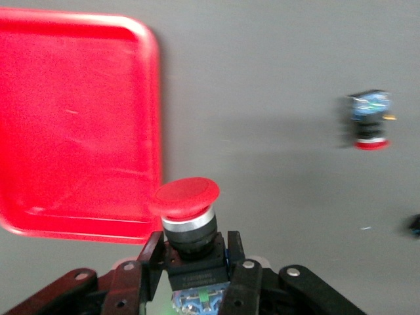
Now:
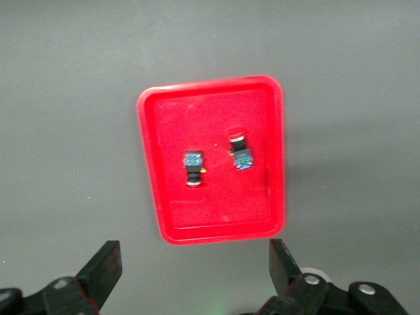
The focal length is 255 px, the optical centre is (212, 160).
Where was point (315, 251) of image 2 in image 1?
hidden
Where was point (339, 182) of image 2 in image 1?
[239, 188]
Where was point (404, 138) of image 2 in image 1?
[331, 145]
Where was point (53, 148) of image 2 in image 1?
out of view
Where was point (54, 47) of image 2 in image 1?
out of view
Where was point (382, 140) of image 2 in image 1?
[301, 141]
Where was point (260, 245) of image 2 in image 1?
[135, 248]
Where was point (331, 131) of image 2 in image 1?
[232, 118]
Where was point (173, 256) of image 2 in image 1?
[27, 245]
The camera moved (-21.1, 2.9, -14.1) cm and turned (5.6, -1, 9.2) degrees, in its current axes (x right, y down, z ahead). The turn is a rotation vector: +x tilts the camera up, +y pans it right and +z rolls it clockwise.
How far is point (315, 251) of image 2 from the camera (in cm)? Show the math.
Same point in image 1: hidden, so can't triangulate
Depth: about 59.1 cm
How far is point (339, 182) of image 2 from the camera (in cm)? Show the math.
Same point in image 1: (239, 188)
Lens distortion: small
Corrected for the turn = (239, 188) rotated by (-5.6, 1, -9.2) degrees = (250, 208)
Shift in x = 250 - 339 = -89 px
Pixels from centre = 250 - 212 = 38 px
Depth = (focal length * move right - pixels from centre * move ahead) / shift = (255 * (-21.1) - 38 * (-14.1)) / (-89) = (-5380.5 - (-535.8)) / (-89) = -4844.7 / (-89) = 54.4 cm
